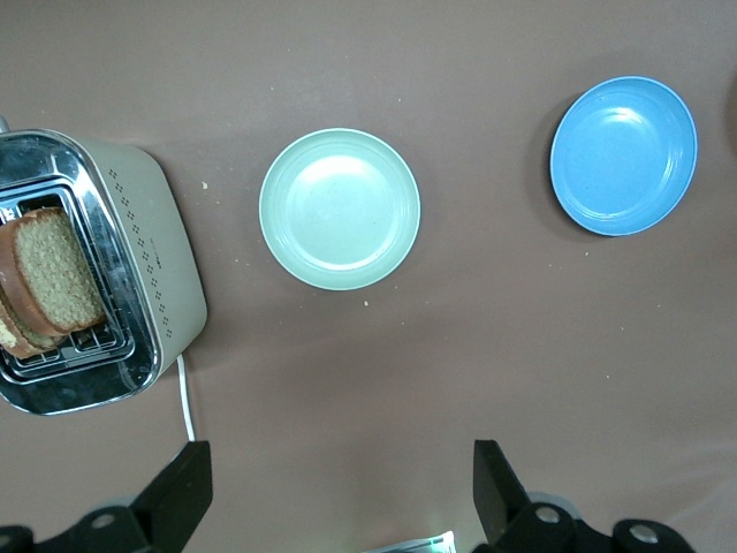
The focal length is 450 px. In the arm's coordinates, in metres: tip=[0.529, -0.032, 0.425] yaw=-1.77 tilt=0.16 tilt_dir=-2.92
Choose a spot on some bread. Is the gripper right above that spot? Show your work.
Bread: pixel (21, 342)
Spot straight below the gripper: (341, 254)
Error right in the image ~ -0.261 m
Error up in the image ~ -0.026 m
Image right, in the arm's axes = (cos(yaw), sin(yaw)) = (cos(-1.77), sin(-1.77)) = (-0.198, -0.980)
Image up, in the arm's axes = (-sin(yaw), cos(yaw)) = (0.980, -0.198)
Move = error right * image right + error up * image up = -0.261 * (-0.198, -0.980) + (-0.026) * (0.980, -0.198) = (0.026, 0.261) m
New position = tip + move = (0.529, -0.032) + (0.026, 0.261) = (0.555, 0.229) m
Length of the move = sqrt(0.026**2 + 0.261**2) = 0.262 m
Lined up (within 0.02 m)? 0.262 >= 0.02, so no
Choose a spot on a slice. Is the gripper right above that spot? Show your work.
Slice: pixel (47, 281)
Spot straight below the gripper: (341, 254)
Error right in the image ~ -0.239 m
Error up in the image ~ 0.021 m (measured in the arm's xy plane; from this camera angle, the point appears below the landing spot)
Image right, in the arm's axes = (cos(yaw), sin(yaw)) = (cos(-1.77), sin(-1.77)) = (-0.198, -0.980)
Image up, in the arm's axes = (-sin(yaw), cos(yaw)) = (0.980, -0.198)
Move = error right * image right + error up * image up = -0.239 * (-0.198, -0.980) + 0.021 * (0.980, -0.198) = (0.068, 0.230) m
New position = tip + move = (0.529, -0.032) + (0.068, 0.230) = (0.597, 0.198) m
Length of the move = sqrt(0.068**2 + 0.230**2) = 0.240 m
Lined up (within 0.02 m)? 0.240 >= 0.02, so no
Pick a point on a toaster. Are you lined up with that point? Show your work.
Toaster: pixel (111, 189)
Spot straight below the gripper: (341, 254)
Error right in the image ~ -0.201 m
Error up in the image ~ 0.092 m
Image right, in the arm's axes = (cos(yaw), sin(yaw)) = (cos(-1.77), sin(-1.77)) = (-0.198, -0.980)
Image up, in the arm's axes = (-sin(yaw), cos(yaw)) = (0.980, -0.198)
Move = error right * image right + error up * image up = -0.201 * (-0.198, -0.980) + 0.092 * (0.980, -0.198) = (0.130, 0.179) m
New position = tip + move = (0.529, -0.032) + (0.130, 0.179) = (0.659, 0.147) m
Length of the move = sqrt(0.130**2 + 0.179**2) = 0.221 m
Lined up (within 0.02 m)? 0.221 >= 0.02, so no
